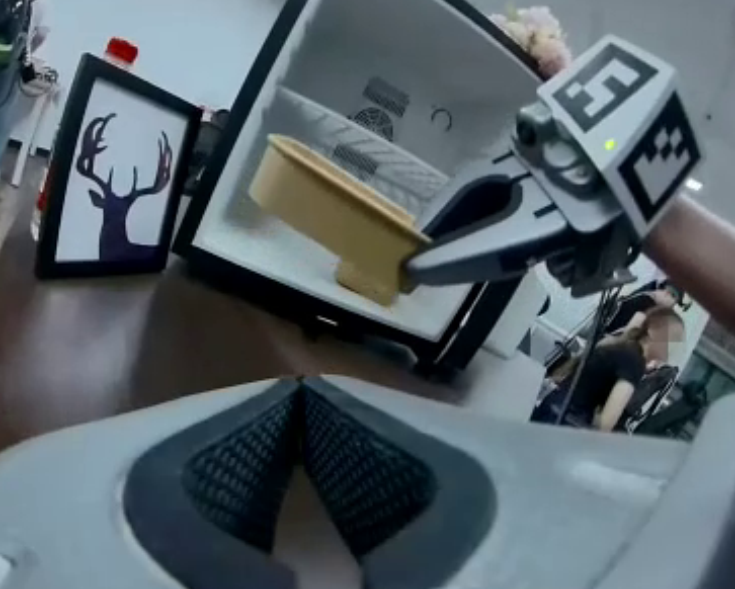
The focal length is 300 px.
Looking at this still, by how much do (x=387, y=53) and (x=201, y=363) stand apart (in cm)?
54.4

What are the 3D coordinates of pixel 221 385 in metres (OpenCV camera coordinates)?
(-0.117, 0.080, 0.237)

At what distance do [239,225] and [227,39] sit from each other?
3.252 meters

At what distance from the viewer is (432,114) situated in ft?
1.765

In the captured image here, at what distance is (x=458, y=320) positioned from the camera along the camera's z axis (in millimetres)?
477

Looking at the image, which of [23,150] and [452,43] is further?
[23,150]

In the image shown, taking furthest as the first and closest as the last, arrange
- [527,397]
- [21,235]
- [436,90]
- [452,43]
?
[527,397] > [436,90] > [452,43] > [21,235]

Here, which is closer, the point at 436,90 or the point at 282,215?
the point at 282,215

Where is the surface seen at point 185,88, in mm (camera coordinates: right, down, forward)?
(-1771, -2021, 2227)

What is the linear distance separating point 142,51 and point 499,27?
3173 millimetres

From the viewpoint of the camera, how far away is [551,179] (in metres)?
0.167

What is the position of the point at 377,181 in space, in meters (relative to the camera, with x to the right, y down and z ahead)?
(0.024, -0.216, 0.566)

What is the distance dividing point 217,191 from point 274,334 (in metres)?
0.182

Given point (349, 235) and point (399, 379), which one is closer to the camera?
point (349, 235)

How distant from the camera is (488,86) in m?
0.422

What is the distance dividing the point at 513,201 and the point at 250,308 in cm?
31.3

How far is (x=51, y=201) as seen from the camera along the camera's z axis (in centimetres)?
16.4

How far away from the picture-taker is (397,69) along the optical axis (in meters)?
0.469

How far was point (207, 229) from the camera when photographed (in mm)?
328

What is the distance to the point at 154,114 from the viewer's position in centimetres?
22.4

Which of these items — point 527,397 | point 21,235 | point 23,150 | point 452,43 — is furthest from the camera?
point 23,150

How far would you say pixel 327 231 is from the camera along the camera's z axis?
0.197 metres

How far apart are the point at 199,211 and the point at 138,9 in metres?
3.172
